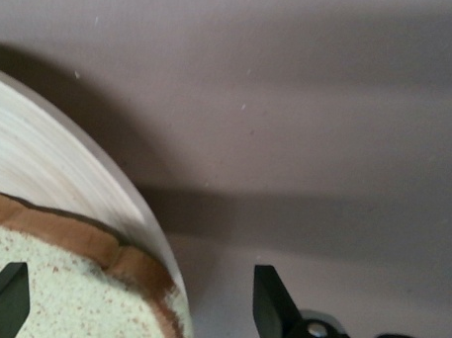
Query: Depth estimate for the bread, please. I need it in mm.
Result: about 178mm
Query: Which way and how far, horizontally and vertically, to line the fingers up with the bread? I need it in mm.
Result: left 17mm; down 23mm
